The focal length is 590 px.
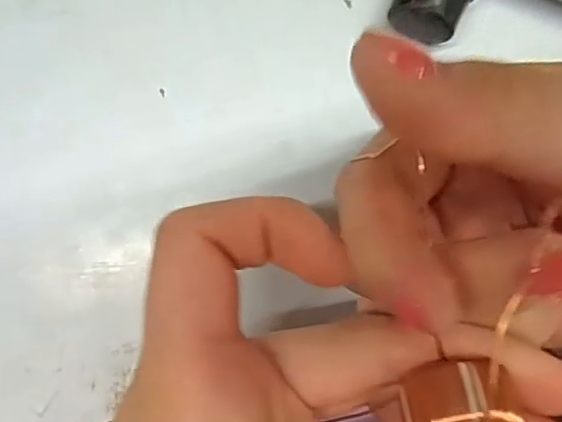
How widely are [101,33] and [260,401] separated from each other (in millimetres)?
144

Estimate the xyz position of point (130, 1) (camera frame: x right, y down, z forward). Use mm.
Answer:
(-52, -71, 201)

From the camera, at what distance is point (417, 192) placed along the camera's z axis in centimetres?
13.1

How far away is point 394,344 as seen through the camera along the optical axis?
0.129 m

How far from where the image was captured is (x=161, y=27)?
20.1cm

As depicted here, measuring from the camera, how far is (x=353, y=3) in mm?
204

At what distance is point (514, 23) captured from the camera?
0.204 m

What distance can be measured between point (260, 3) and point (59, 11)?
69 mm

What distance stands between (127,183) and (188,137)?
0.027m

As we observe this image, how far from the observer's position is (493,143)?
0.342ft

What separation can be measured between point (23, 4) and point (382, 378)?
17.1 centimetres

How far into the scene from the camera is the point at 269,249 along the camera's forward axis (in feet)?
0.417

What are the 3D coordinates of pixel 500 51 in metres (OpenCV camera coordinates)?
(0.074, -0.053, 0.207)

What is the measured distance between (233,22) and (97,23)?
4.6cm

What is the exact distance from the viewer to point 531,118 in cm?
10.6

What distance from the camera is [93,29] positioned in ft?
0.658

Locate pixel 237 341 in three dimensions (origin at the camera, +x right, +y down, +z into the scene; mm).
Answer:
(-9, 26, 114)
